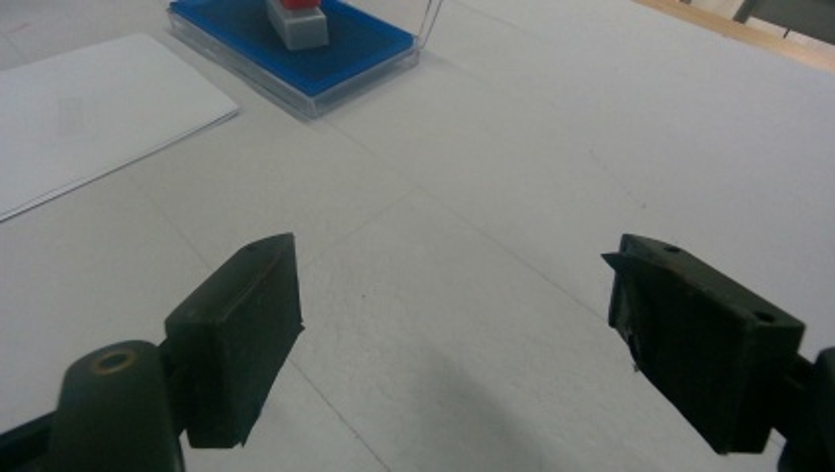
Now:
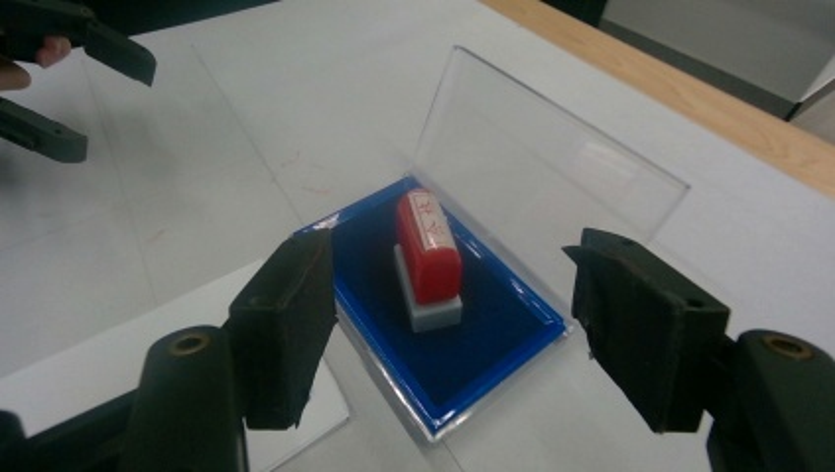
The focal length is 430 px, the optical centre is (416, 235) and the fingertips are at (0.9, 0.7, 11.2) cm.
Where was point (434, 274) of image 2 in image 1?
out of view
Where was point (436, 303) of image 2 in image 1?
[302, 12]
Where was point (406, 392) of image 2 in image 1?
[286, 79]
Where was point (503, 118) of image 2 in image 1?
out of view
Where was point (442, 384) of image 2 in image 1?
[316, 73]
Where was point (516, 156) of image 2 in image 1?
out of view
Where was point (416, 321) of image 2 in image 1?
[288, 33]
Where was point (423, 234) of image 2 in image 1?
out of view
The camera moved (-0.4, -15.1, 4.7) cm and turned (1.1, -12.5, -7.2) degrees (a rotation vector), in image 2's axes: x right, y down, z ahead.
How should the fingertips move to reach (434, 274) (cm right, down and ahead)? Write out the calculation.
In image 1: out of view, so can't triangulate
Depth ≈ 18.4 cm
Right of the camera = (x - centre x) × depth / focal length = (434 - 416) × 18.4 / 430 = 0.8 cm
Down from the camera = (y - centre y) × depth / focal length = (274 - 235) × 18.4 / 430 = 1.7 cm
From the fingertips = (right, down, depth) - fingertips = (0.8, 1.7, 18.4) - (0.9, 0.7, 11.2) = (-0.1, 1.0, 7.2) cm
Would closing now pinch that exact spot? no
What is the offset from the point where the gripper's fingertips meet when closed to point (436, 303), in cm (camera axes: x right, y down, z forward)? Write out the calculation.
In image 1: (302, 12)
Lens distortion: small
Corrected for the turn = (302, 12) rotated by (-1.1, 12.5, 7.2) degrees = (426, 22)
Shift in y = 22 - 303 = -281 px
Pixels from centre = 22 - 235 = -213 px
Depth = (focal length × move down - pixels from centre × move ahead) / shift = (430 × (-15.1) - (-213) × 4.7) / (-281) = (-6493 - (-1001.1)) / (-281) = -5491.9 / (-281) = 19.5 cm
Right of the camera = (x - centre x) × depth / focal length = (436 - 416) × 19.5 / 430 = 0.9 cm
Down from the camera = (y - centre y) × depth / focal length = (303 - 235) × 19.5 / 430 = 3.1 cm
From the fingertips = (right, down, depth) - fingertips = (0.9, 3.1, 19.5) - (0.9, 0.7, 11.2) = (0.0, 2.4, 8.3) cm
Would closing now pinch that exact spot? no
